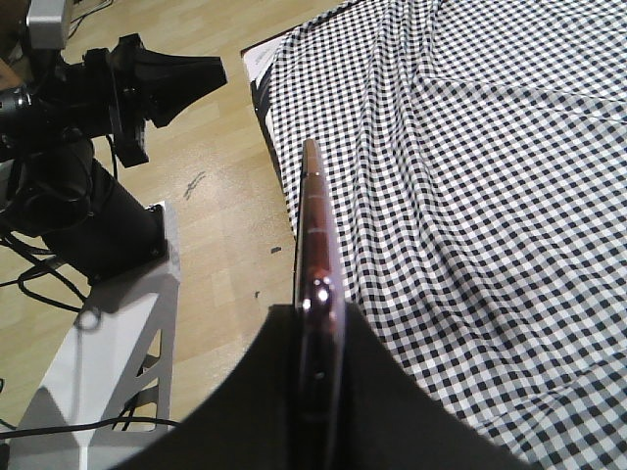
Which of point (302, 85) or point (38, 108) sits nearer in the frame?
point (38, 108)

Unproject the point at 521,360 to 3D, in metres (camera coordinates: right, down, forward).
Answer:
(0.256, 0.177, 0.615)

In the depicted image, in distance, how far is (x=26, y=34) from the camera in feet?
1.090

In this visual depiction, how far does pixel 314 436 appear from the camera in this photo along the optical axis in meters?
0.087

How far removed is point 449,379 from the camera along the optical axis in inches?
24.41

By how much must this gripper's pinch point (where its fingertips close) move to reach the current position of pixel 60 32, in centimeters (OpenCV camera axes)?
(-18.0, -16.2, 22.2)

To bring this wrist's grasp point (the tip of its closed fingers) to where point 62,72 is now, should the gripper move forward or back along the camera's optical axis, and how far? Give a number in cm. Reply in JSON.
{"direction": "forward", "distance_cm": 25.4}

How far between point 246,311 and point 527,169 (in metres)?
0.894

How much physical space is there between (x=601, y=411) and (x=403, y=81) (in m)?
0.673

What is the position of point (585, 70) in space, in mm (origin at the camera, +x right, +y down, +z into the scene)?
(477, -266, 875)

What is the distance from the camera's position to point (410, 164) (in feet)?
2.748

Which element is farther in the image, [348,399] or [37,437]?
[37,437]

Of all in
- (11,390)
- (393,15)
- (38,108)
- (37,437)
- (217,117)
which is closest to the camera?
(38,108)

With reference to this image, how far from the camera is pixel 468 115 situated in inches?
35.03

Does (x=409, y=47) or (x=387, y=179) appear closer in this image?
(x=387, y=179)

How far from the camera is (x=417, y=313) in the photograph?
68.4 centimetres

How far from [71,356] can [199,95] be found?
308mm

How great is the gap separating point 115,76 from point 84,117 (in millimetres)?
40

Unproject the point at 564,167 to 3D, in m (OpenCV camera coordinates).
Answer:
(0.388, -0.082, 0.770)

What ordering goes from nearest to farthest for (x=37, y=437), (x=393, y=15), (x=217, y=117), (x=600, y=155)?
(x=37, y=437) → (x=600, y=155) → (x=393, y=15) → (x=217, y=117)

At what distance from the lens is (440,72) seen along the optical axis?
3.192 feet

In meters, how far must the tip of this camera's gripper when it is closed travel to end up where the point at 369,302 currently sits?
0.598

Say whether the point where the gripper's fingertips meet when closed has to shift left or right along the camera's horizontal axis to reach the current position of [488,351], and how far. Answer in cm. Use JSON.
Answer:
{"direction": "right", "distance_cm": 22.1}

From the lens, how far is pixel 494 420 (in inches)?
21.61

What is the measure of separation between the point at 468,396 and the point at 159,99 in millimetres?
492

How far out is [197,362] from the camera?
4.445 feet

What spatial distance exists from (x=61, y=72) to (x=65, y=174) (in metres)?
0.087
